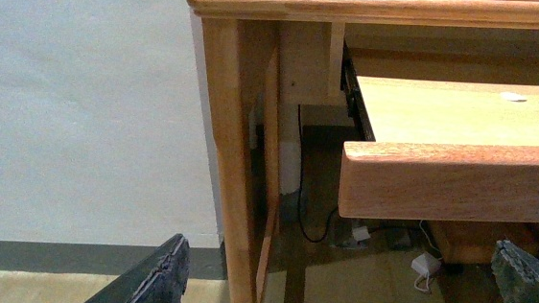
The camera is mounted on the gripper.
* **the desk leg at 240,46 distance from lens:** 0.401 m.
* **sideways alignment to the desk leg at 240,46:** Left by 0.078 m.
